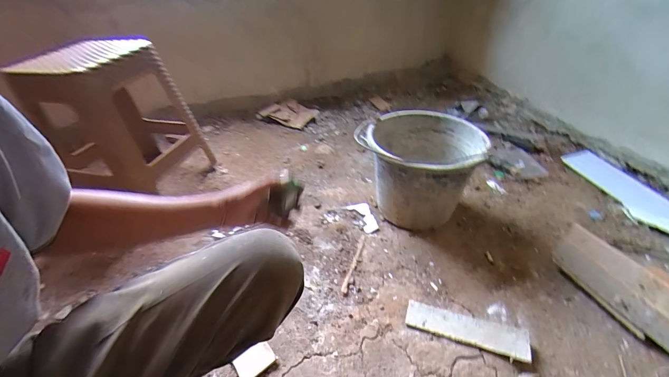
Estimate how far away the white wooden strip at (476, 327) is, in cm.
68.1
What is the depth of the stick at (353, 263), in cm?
86.2
